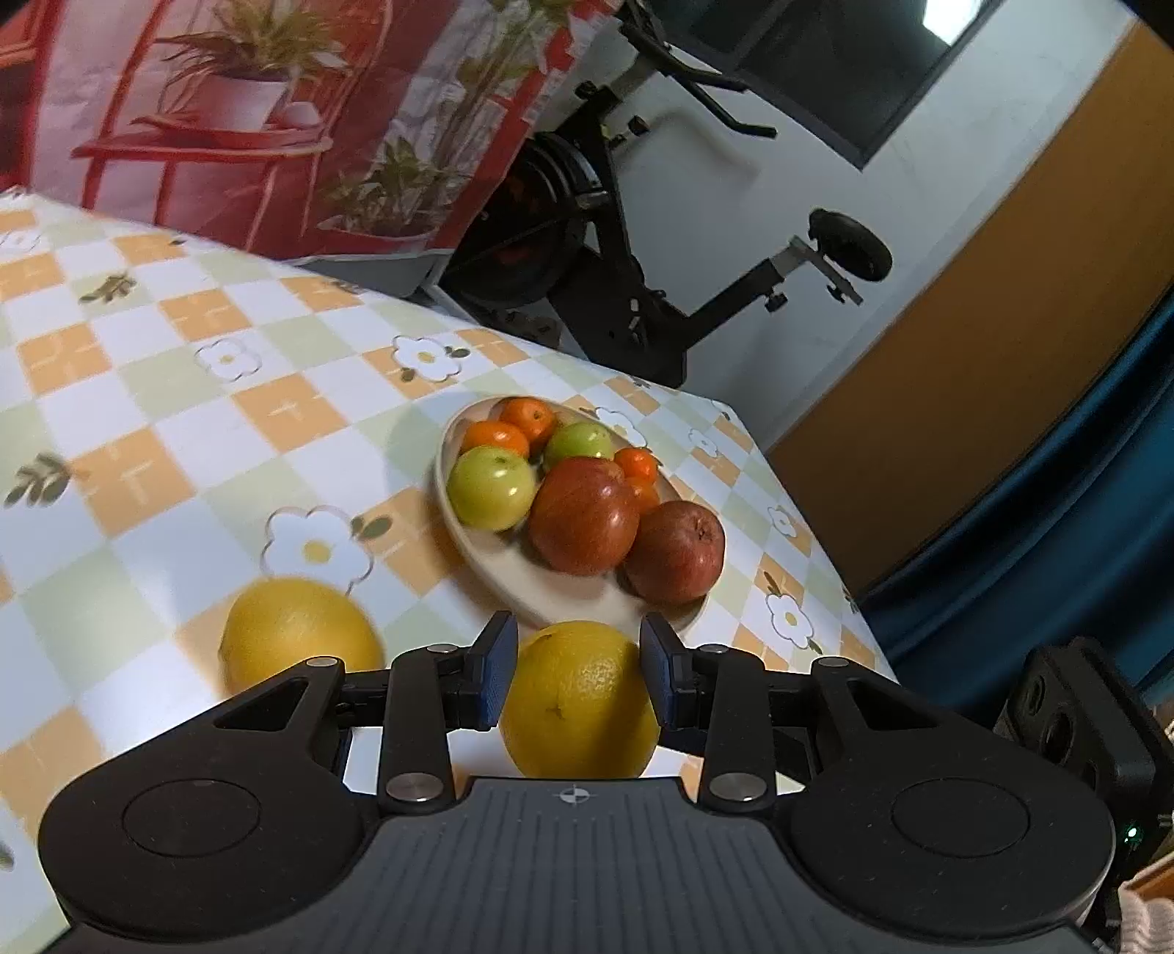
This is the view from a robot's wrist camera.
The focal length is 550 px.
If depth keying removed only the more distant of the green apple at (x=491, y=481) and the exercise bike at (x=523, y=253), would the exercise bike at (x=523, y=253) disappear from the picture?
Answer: Yes
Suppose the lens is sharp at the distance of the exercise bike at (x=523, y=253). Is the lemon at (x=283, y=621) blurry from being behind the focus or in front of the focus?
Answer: In front of the focus
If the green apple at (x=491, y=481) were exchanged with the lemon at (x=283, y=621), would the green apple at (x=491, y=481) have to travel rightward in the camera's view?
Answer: No
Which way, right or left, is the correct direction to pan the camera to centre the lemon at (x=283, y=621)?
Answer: Left
